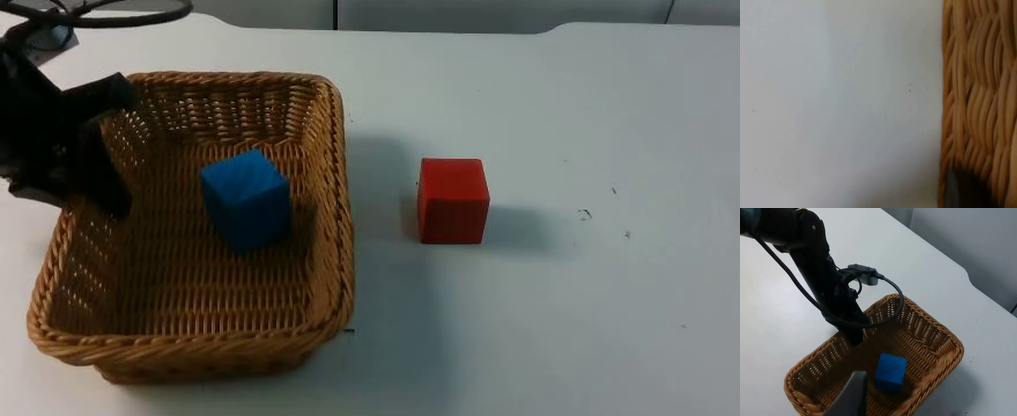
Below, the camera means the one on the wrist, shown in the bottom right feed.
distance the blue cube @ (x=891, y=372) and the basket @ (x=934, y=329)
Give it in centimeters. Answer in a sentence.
That's roughly 13cm.
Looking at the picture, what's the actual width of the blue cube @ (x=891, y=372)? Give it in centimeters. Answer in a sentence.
That'd be about 5cm.
